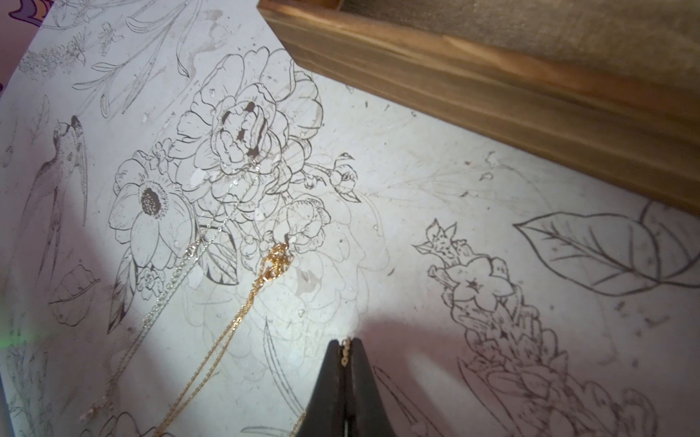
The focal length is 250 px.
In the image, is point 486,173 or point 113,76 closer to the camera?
point 486,173

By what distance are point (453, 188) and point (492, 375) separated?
0.217ft

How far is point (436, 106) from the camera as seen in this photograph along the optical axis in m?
0.101

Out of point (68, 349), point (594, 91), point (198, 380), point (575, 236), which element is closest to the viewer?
point (594, 91)

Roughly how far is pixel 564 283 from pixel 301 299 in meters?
0.103

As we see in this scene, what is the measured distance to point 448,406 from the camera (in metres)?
0.090

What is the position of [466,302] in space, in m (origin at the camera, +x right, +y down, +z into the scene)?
(0.047, 0.032, 0.094)

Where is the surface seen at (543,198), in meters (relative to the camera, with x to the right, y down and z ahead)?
(0.075, -0.006, 0.092)

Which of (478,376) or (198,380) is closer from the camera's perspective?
(478,376)

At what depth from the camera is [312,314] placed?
114mm

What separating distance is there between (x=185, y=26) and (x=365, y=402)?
0.834ft

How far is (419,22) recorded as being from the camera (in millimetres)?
119

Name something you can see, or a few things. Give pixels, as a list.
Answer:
- silver chain [170, 288]

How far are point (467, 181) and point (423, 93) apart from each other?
1.48 inches

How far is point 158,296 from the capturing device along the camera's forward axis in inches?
5.88

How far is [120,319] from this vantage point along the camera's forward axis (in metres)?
0.157

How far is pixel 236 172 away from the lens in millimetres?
145

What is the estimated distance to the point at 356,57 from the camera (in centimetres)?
10.1
